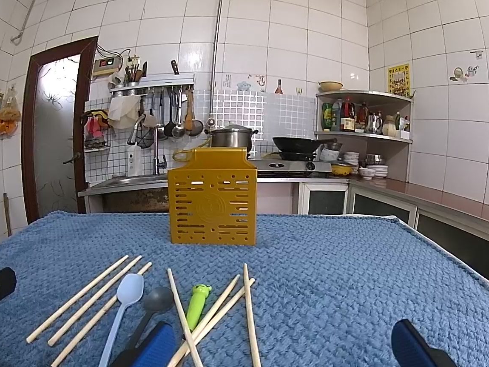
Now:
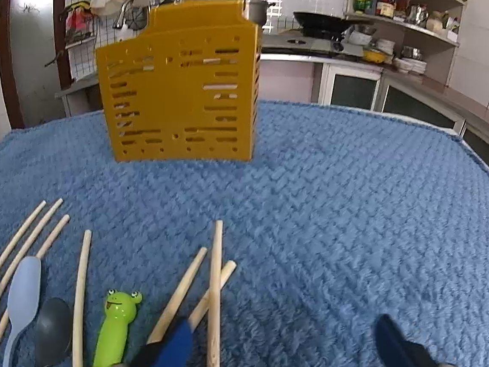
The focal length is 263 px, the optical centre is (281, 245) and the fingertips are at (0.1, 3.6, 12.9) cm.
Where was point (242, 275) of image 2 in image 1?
[258, 283]
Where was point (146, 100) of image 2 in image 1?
[197, 207]
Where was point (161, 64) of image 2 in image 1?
[207, 187]
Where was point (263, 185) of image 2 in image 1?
[264, 254]
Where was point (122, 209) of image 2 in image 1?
[187, 263]
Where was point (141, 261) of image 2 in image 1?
[206, 280]
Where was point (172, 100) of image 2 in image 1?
[212, 209]
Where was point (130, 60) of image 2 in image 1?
[189, 182]
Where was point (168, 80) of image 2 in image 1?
[210, 197]
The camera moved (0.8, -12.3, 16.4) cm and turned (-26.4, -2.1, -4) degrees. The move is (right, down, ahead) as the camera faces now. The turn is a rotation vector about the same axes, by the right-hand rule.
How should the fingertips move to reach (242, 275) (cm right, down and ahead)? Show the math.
Same point in image 1: (258, 283)
Lens distortion: small
Without the rotation = (258, 283) rotated by (26.4, 2.1, 4) degrees = (269, 157)
Disparity in y = 157 − 275 = -118 px
Pixels from centre = 157 − 245 = -88 px
Depth = (focal length × move down − pixels from centre × move ahead) / disparity = (263 × (-12.3) − (-88) × 16.4) / (-118) = (-3234.9 − (-1443.2)) / (-118) = -1791.7 / (-118) = 15.2 cm
Right of the camera = (x − centre x) × depth / focal length = (242 − 281) × 15.2 / 263 = -2.3 cm
Down from the camera = (y − centre y) × depth / focal length = (275 − 245) × 15.2 / 263 = 1.7 cm
Offset = (right, down, depth) − fingertips = (-2.3, 1.7, 15.2) − (0.1, 3.6, 12.9) = (-2.4, -1.9, 2.3) cm
Between the fingers? no
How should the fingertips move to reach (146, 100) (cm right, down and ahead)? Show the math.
Same point in image 1: (197, 207)
Lens distortion: too large to triangulate
Depth by eye ≈ 19.1 cm
Right of the camera ≈ -12.4 cm
Down from the camera ≈ -13.2 cm
Offset = (right, down, depth) − fingertips = (-12.4, -13.2, 19.1) − (0.1, 3.6, 12.9) = (-12.5, -16.8, 6.2) cm
Between the fingers? no
